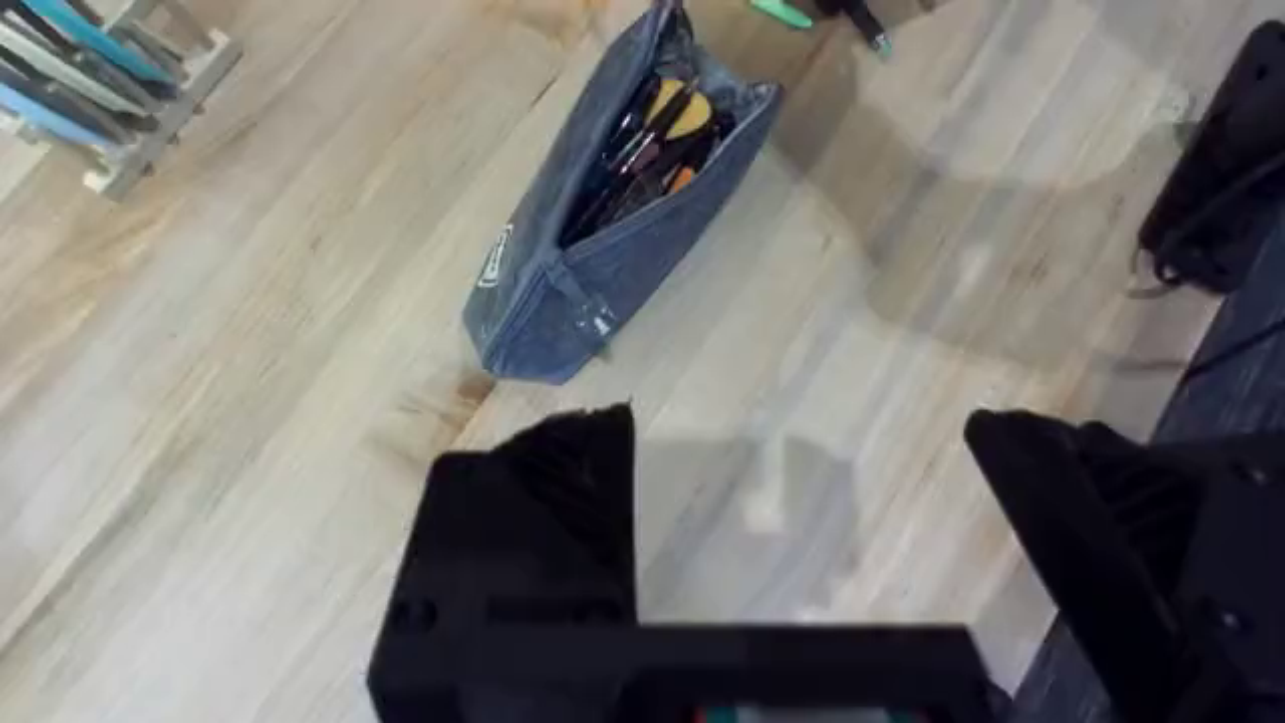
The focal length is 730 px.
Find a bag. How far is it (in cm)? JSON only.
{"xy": [555, 300], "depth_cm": 37.6}
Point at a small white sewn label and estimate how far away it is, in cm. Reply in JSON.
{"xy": [488, 280], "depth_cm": 41.5}
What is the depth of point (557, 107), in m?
0.482
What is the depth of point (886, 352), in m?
0.464
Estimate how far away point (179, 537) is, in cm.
42.2
